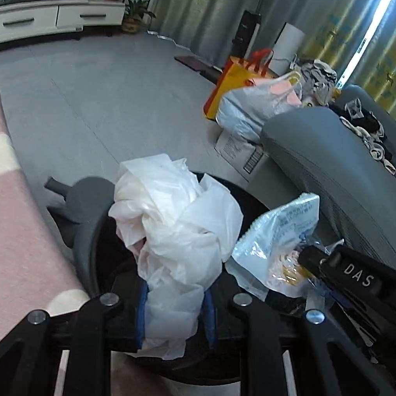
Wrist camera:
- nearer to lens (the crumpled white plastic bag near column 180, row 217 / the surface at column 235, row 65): The crumpled white plastic bag near column 180, row 217
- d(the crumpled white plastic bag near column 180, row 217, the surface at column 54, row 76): 1392 millimetres
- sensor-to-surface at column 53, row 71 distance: 1048 millimetres
